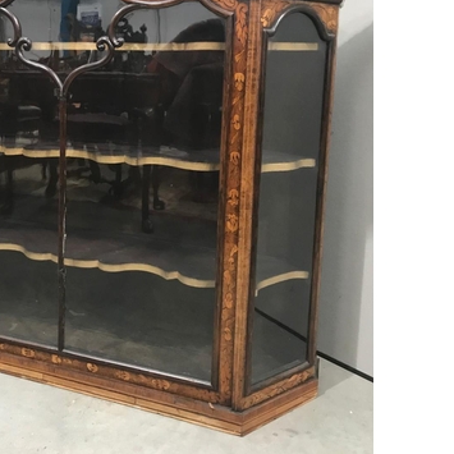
(1) What would a ruler say the arched glass side panel at (287, 197) is, lengthwise?
Solution: 0.93 metres
(2) In this picture, how far from the camera is the cabinet base plinth?
Solution: 2.13 metres
